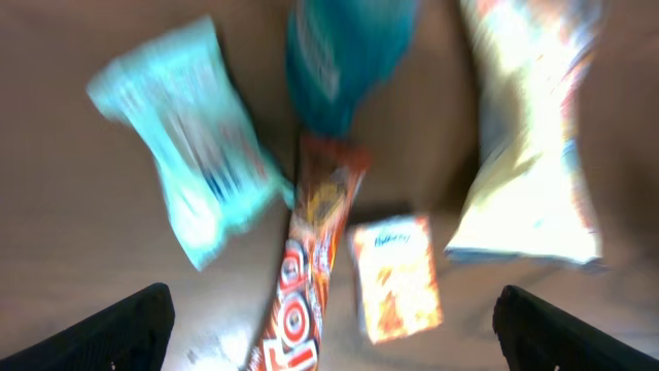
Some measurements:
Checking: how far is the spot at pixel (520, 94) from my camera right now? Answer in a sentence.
Relative to the camera, the spot at pixel (520, 94) sits at a depth of 8.3 in.
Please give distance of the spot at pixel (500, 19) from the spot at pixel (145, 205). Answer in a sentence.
distance from the spot at pixel (500, 19) to the spot at pixel (145, 205) is roughly 9.9 in
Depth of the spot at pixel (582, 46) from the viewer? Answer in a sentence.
The spot at pixel (582, 46) lies at roughly 9.2 in from the camera.
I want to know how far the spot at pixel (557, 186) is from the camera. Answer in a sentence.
Measured from the camera, the spot at pixel (557, 186) is 9.1 in away.
